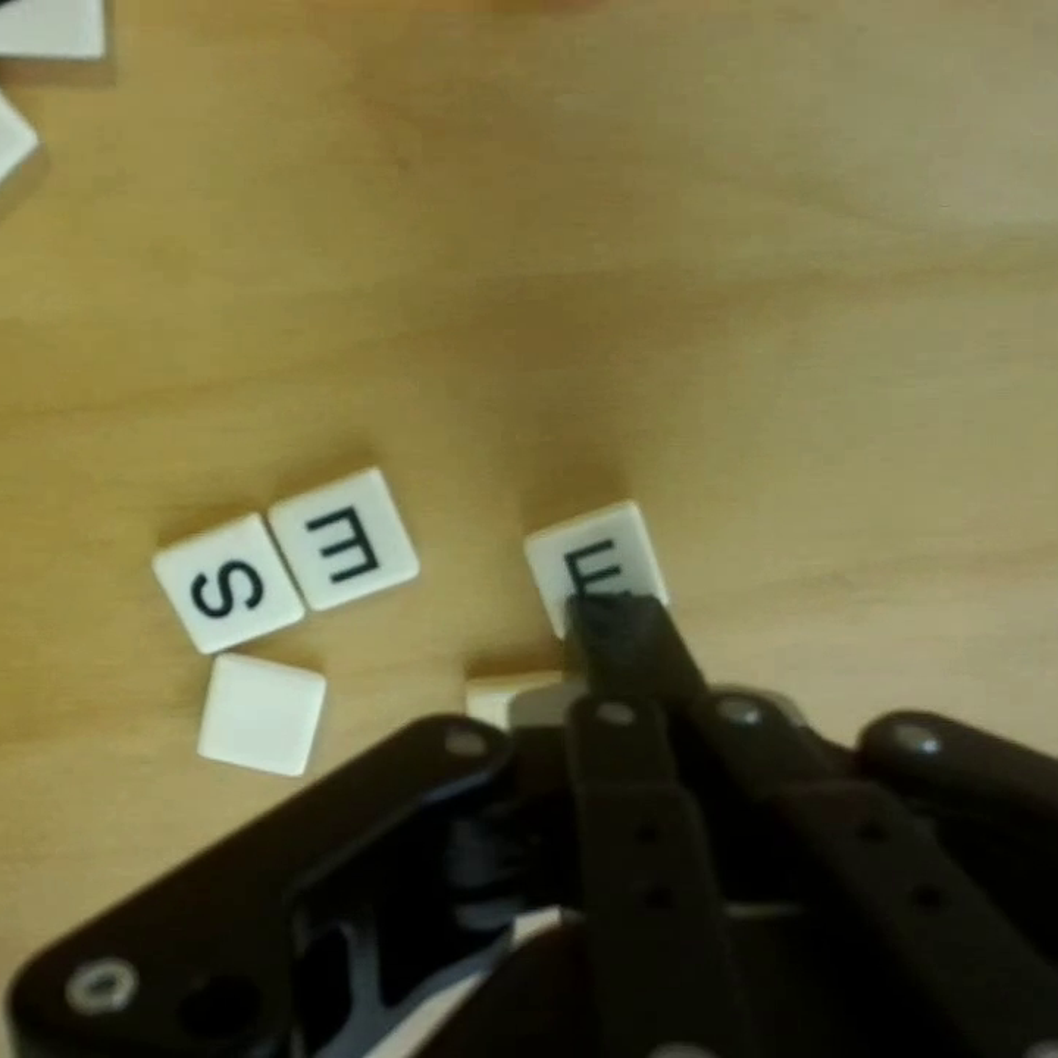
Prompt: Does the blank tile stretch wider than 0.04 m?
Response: no

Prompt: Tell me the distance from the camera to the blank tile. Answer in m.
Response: approximately 0.179 m

